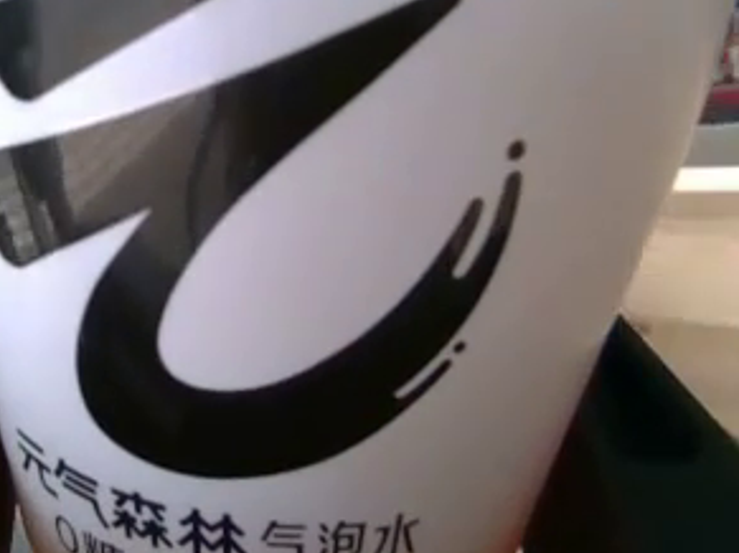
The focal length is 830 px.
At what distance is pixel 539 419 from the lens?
7.9cm

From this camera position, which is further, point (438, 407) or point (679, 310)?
point (679, 310)

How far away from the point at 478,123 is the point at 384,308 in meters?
0.015

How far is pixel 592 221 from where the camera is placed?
0.067 metres

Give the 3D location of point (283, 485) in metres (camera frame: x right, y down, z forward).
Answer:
(-0.007, 0.018, 0.071)

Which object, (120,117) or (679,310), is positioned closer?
(120,117)

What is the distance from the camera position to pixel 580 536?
0.087 meters

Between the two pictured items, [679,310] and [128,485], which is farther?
[679,310]

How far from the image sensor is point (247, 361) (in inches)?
2.52

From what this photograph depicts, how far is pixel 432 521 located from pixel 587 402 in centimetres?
2.4

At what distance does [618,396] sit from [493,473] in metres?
0.024

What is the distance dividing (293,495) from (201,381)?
0.046ft

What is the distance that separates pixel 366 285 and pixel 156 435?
0.072ft

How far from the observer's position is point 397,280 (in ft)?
0.207

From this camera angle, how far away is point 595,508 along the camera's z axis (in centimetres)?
8.4

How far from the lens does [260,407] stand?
0.217 feet

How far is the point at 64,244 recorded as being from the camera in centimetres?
6.0

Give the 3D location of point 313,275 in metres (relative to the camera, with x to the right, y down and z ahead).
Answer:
(-0.004, 0.000, 0.061)

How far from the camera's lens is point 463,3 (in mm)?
54

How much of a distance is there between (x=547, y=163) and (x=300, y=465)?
0.031m

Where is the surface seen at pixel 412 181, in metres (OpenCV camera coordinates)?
(0.003, -0.007, 0.059)
